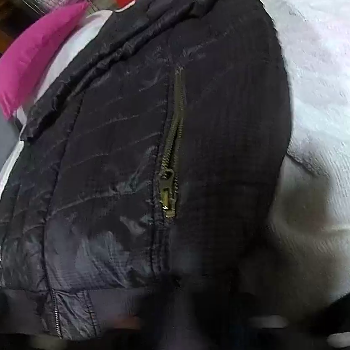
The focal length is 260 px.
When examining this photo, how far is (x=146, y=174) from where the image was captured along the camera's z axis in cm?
17.8

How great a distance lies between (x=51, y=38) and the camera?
23.78 inches

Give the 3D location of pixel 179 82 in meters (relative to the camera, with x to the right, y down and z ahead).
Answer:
(0.003, -0.080, 0.213)

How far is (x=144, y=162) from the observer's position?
186mm

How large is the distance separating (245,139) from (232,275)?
73 mm

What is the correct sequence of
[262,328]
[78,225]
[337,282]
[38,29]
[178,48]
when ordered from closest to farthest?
[262,328], [337,282], [78,225], [178,48], [38,29]

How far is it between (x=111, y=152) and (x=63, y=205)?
0.235 ft

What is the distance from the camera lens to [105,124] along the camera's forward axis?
10.23 inches

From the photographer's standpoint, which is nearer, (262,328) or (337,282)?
(262,328)

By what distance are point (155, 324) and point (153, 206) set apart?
0.087 metres

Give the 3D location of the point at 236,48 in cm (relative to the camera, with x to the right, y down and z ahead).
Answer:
(4.8, -10.5, 18.8)

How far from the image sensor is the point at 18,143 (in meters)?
0.712

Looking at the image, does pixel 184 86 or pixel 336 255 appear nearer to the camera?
pixel 336 255

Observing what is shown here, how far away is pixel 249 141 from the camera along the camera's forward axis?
0.138 metres

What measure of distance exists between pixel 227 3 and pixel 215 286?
283 millimetres

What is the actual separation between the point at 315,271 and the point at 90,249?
15.1cm

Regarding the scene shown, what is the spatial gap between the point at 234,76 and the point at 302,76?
51 mm

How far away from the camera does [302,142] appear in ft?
0.457

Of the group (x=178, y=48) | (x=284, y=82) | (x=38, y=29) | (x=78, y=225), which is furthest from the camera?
(x=38, y=29)

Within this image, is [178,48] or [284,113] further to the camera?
[178,48]

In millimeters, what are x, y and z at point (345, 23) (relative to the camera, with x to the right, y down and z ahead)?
(142, -138, 159)

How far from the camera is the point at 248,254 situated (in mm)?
123

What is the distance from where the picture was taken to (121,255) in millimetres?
160
